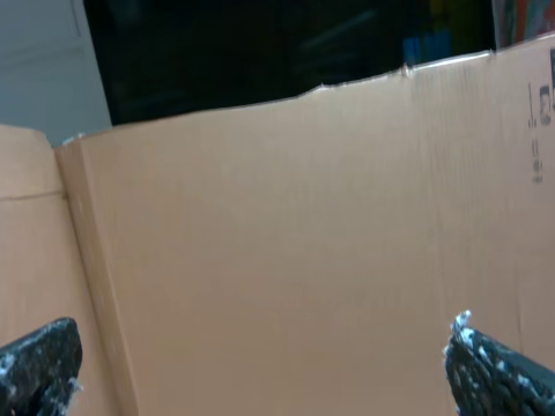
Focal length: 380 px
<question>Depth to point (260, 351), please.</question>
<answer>approx. 0.795 m</answer>
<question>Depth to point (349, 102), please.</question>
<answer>approx. 0.697 m</answer>
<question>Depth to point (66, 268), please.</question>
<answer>approx. 0.801 m</answer>
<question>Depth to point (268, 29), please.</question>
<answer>approx. 2.400 m</answer>
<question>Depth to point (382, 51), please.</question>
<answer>approx. 2.352 m</answer>
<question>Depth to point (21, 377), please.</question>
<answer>approx. 0.072 m</answer>
